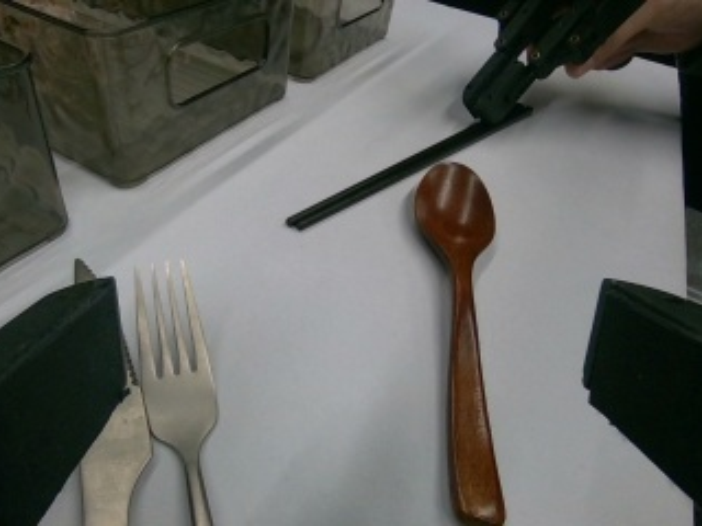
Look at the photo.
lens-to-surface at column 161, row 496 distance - 14 cm.
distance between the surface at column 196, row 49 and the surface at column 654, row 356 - 37 cm.
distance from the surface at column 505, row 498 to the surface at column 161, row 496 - 11 cm.
